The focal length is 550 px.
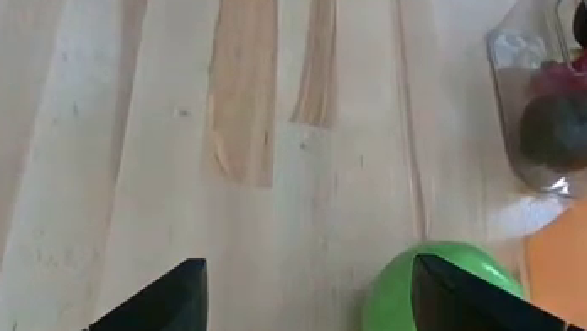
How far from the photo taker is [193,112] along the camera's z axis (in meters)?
0.32

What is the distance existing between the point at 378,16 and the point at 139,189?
0.23 m

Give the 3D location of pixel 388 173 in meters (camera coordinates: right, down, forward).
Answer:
(0.061, 0.005, 0.359)

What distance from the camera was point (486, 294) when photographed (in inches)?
3.40

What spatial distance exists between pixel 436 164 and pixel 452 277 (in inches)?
11.54

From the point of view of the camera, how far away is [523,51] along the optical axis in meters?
0.42

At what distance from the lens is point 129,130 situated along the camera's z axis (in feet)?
0.99

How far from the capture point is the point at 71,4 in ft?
1.06

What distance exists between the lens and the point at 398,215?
348mm

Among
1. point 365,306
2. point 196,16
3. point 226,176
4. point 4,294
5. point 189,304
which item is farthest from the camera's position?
point 196,16

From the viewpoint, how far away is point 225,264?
290mm

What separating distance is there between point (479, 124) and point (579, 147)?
2.68 inches

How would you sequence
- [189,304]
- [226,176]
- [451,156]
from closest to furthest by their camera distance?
[189,304] < [226,176] < [451,156]

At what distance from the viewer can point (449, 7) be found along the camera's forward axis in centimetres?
45.6

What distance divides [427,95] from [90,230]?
0.25m

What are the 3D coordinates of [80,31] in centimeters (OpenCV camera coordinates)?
(-12.4, -7.8, 31.7)

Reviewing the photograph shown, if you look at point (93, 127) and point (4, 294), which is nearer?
point (4, 294)

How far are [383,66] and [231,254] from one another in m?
0.18

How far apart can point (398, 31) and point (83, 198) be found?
10.36 inches

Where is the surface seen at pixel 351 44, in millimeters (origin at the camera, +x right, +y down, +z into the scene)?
(41, -85, 396)

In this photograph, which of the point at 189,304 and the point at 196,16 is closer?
the point at 189,304

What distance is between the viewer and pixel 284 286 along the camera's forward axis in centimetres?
29.8
